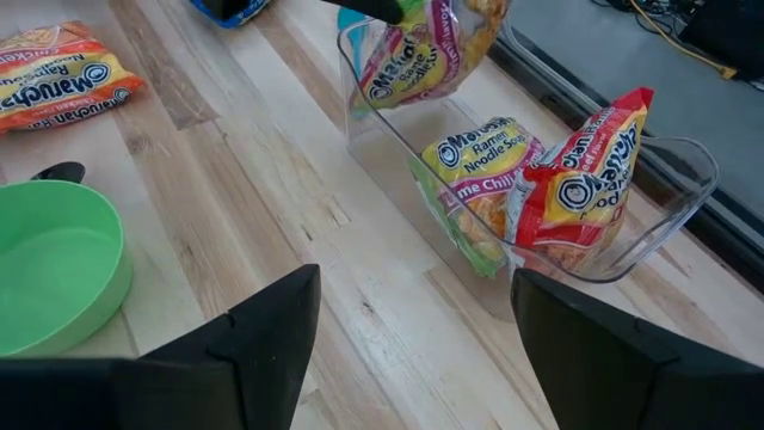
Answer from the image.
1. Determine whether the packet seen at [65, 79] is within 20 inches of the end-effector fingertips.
yes
